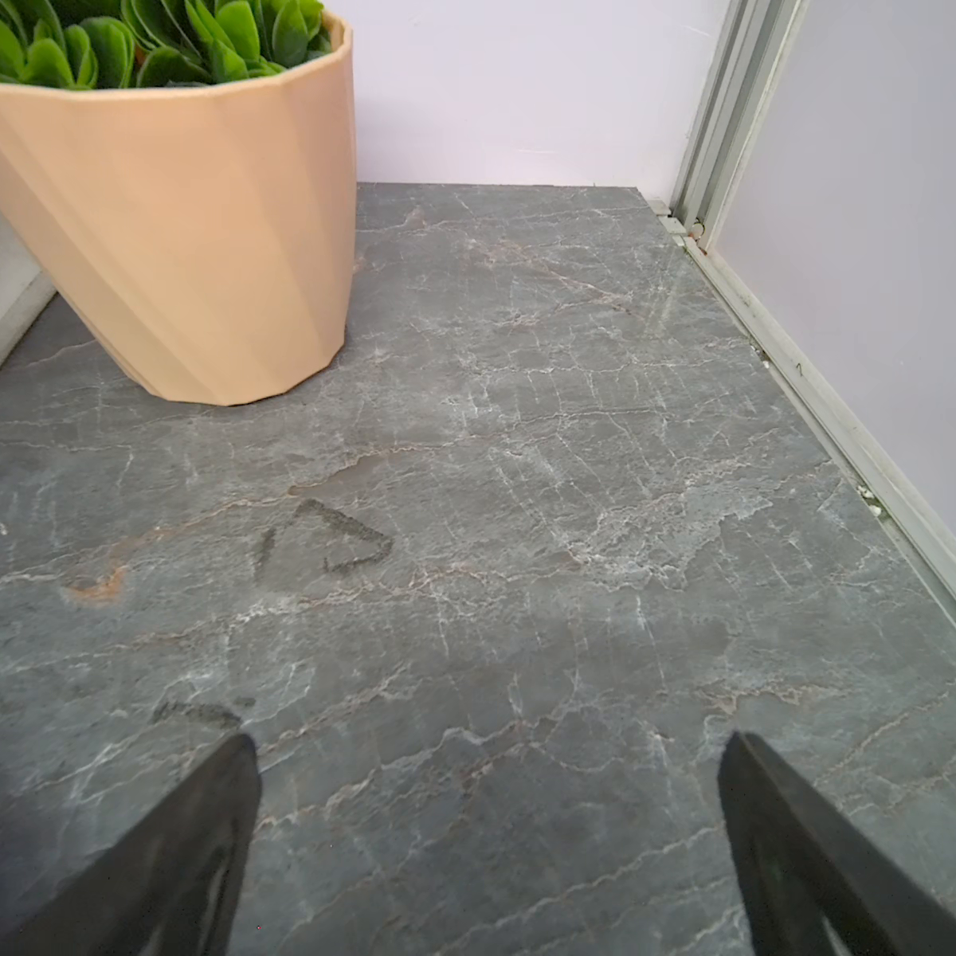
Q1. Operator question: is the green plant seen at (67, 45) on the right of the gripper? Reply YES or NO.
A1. NO

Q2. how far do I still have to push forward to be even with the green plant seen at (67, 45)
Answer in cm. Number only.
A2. 13.1

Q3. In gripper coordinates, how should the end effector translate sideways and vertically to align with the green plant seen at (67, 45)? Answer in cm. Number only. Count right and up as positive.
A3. (-12.7, 12.1)

